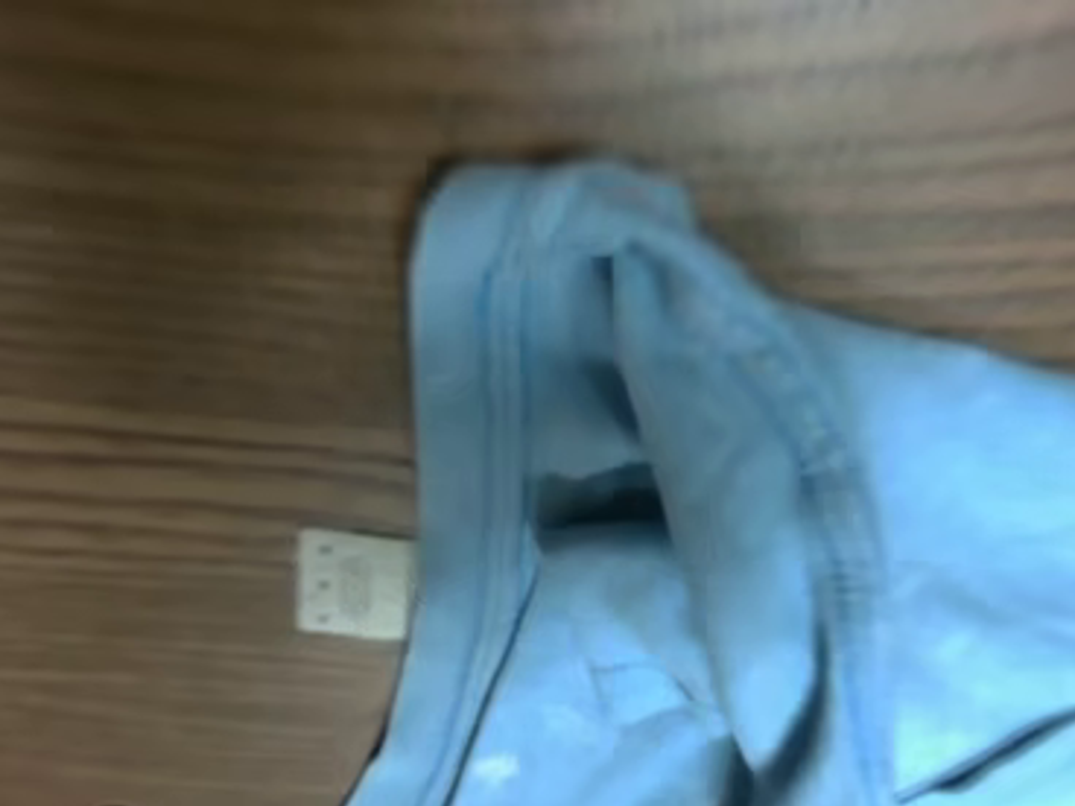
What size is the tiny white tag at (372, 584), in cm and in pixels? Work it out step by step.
Real size ≈ 2.4 cm
Endpoints: (299, 584), (413, 584)
Size in the image = 413 - 299 = 114 px
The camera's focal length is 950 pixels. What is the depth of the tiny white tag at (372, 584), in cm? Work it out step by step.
Distance from the camera = focal length × real size / size in the image = 950 × 2.4 / 114 = 20.0 cm
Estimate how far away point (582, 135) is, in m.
0.159
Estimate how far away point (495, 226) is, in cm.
15.3
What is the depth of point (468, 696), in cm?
21.4
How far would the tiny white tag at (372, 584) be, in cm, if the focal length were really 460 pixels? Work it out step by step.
Distance from the camera = focal length × real size / size in the image = 460 × 2.4 / 114 = 9.7 cm
